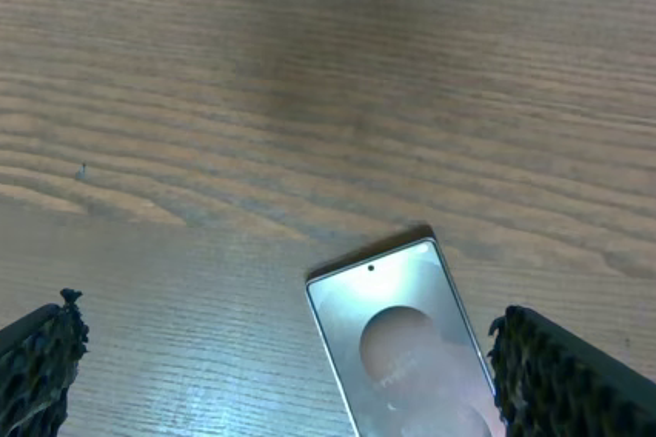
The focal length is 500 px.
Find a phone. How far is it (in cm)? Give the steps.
Position in the image: (402, 350)
Edges: (337, 381), (472, 332)
Span in pixels = √((472 - 337)² + (381 - 332)²) = 144 px
Actual span ≈ 7.8 cm
Depth = focal length × actual span / span in pixels = 500 × 7.8 / 144 = 27.1 cm
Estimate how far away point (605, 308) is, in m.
0.28
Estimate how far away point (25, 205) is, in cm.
29.7
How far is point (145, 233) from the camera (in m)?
0.29
